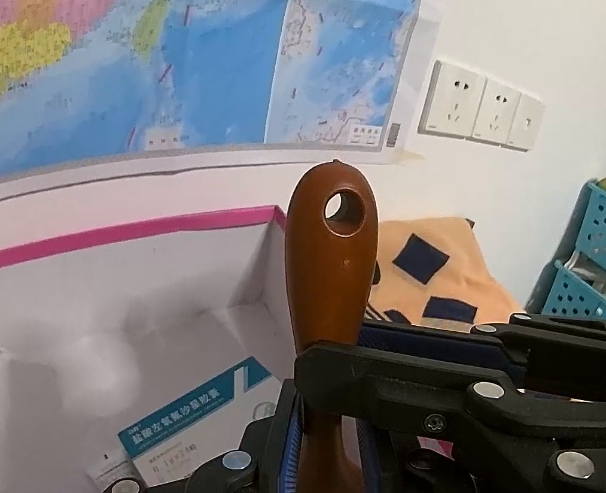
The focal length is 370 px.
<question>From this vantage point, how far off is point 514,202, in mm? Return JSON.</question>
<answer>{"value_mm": 550}</answer>
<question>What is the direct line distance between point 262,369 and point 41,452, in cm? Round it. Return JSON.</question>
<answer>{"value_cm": 19}</answer>
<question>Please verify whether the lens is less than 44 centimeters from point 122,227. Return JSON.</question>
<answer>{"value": true}</answer>
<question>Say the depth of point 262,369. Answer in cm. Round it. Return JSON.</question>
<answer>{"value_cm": 25}</answer>
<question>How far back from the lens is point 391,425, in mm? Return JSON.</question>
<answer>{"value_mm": 77}</answer>
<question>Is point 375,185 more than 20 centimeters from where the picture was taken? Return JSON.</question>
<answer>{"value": true}</answer>
